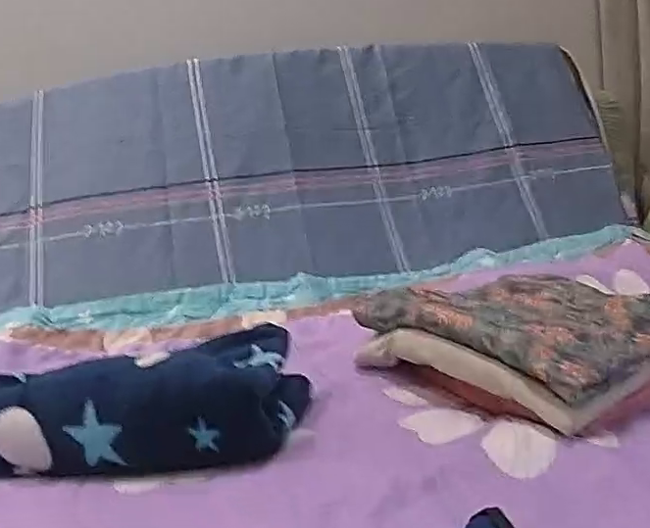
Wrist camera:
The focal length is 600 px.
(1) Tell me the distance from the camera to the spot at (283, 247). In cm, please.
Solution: approximately 101.9cm
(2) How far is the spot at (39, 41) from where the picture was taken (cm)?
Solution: approximately 111.3cm
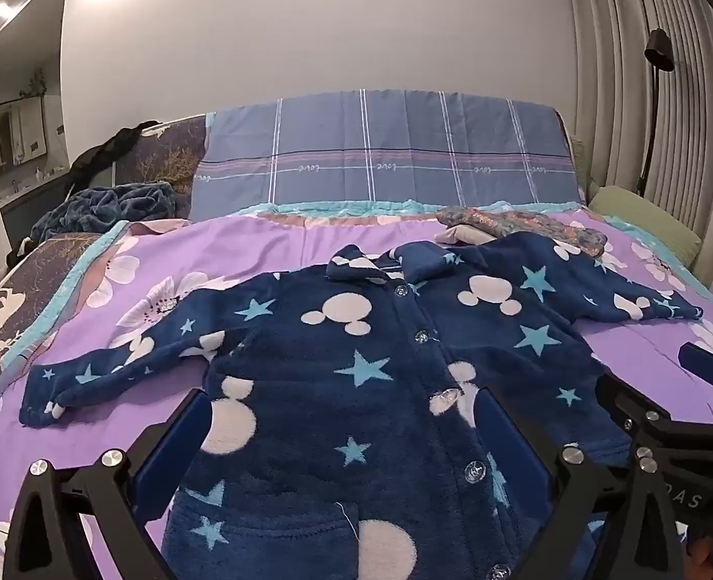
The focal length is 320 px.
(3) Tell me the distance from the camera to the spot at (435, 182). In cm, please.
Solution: approximately 99.1cm
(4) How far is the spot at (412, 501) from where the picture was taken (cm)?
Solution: approximately 18.3cm
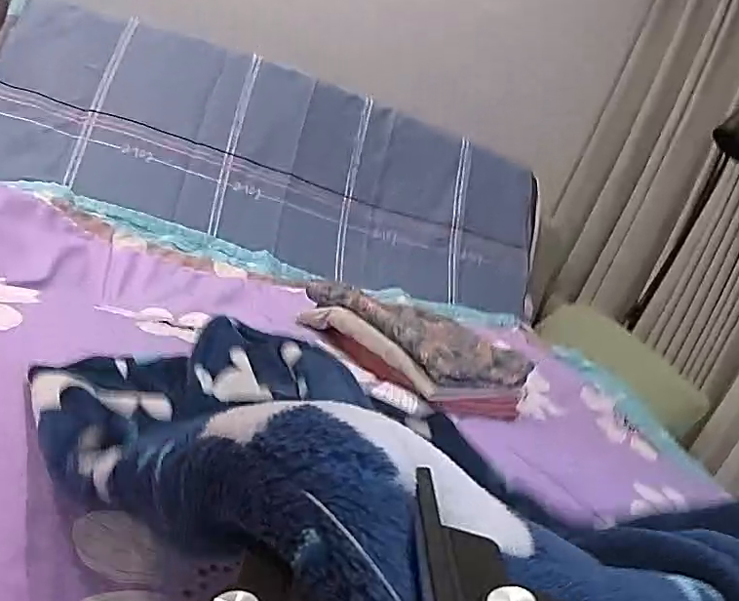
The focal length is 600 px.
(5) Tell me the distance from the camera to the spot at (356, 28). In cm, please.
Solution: approximately 147.9cm
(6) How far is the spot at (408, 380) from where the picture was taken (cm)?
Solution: approximately 74.9cm
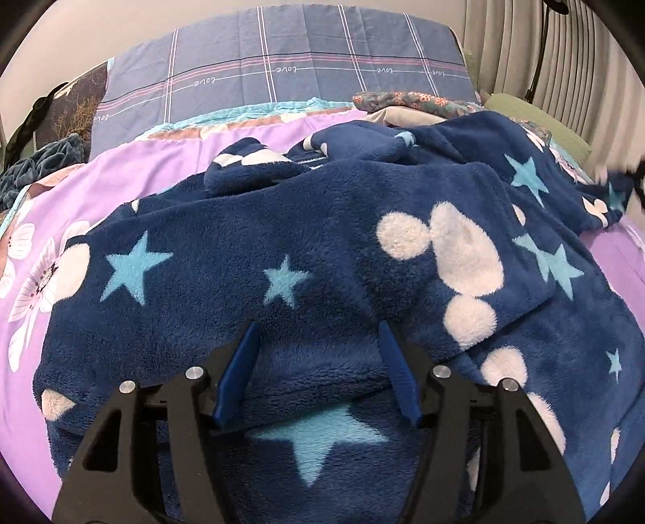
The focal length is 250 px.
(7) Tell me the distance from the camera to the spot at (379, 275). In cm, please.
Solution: approximately 11.6cm
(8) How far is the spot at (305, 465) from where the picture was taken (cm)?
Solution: approximately 7.1cm
